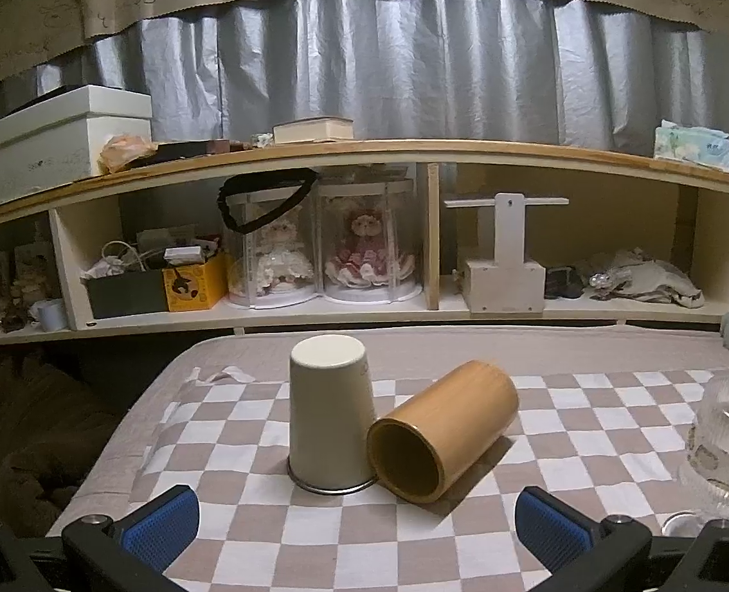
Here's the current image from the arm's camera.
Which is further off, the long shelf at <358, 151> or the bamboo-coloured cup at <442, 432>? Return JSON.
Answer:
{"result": "long shelf"}
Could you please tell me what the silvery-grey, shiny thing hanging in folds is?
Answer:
A curtain
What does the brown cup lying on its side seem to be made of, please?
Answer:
Bamboo or wood
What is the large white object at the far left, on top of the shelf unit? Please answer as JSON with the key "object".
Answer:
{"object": "box with a lid"}
